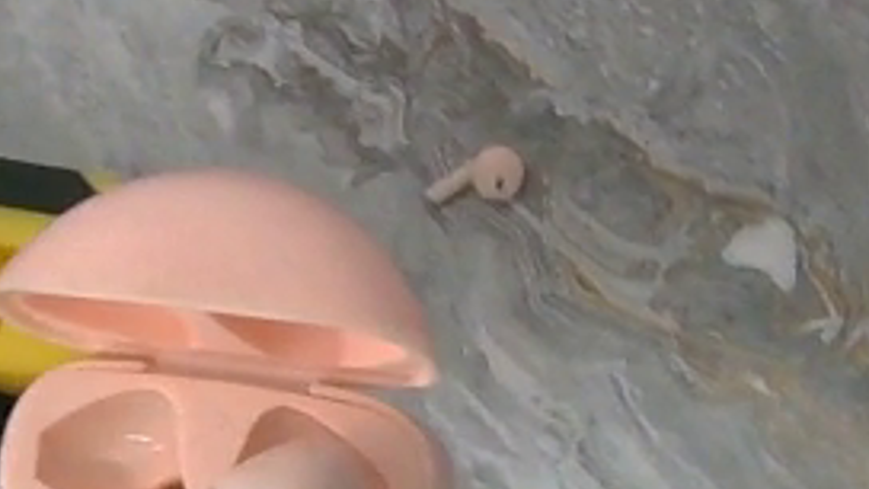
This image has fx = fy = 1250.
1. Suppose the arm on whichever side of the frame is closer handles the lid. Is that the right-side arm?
no
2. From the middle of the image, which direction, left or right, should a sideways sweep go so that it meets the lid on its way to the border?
left
